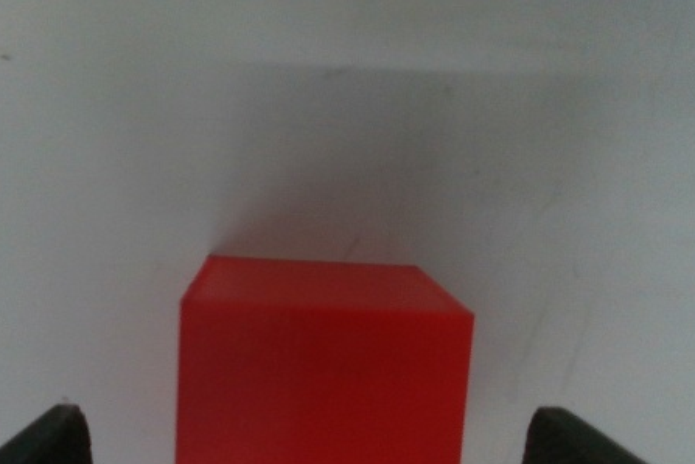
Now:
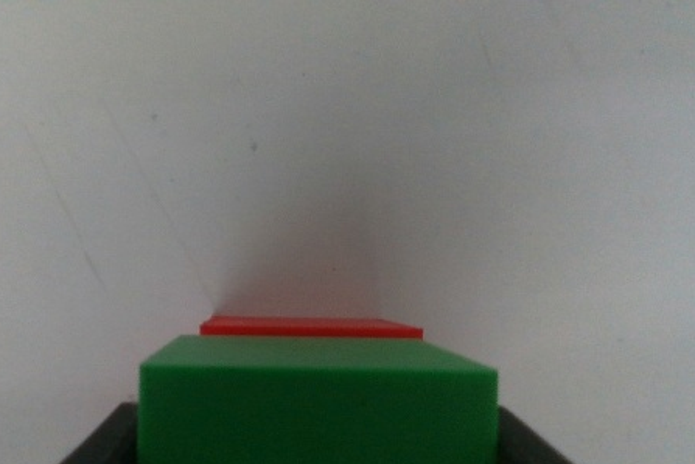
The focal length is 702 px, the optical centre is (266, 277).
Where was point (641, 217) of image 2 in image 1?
out of view
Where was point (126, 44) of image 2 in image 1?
out of view
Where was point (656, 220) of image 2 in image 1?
out of view
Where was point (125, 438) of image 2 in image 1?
on the gripper
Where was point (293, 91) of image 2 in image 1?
out of view
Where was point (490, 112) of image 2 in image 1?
out of view
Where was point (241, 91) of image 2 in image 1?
out of view
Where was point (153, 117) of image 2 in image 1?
out of view
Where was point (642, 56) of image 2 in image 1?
out of view
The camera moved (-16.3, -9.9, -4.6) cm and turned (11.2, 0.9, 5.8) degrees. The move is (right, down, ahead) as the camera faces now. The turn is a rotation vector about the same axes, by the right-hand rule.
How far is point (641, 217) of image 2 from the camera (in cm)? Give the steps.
Match in image 1: out of view, so can't triangulate
Estimated depth ≈ 20.2 cm
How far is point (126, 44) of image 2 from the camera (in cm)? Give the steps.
Match in image 1: out of view, so can't triangulate
Estimated depth ≈ 19.5 cm
